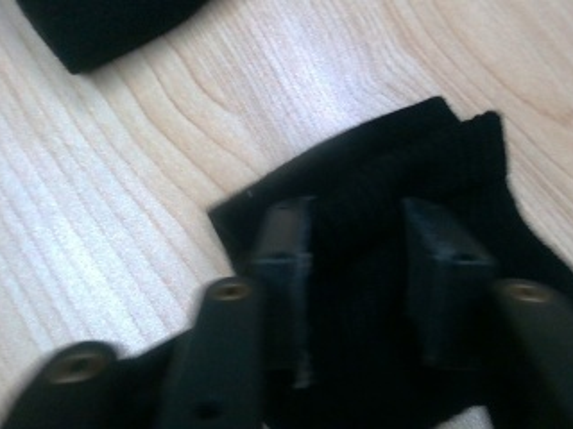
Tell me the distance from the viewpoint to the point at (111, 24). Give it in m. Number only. 0.121
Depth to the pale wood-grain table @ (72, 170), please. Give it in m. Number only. 0.119
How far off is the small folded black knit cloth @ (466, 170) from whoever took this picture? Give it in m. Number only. 0.096
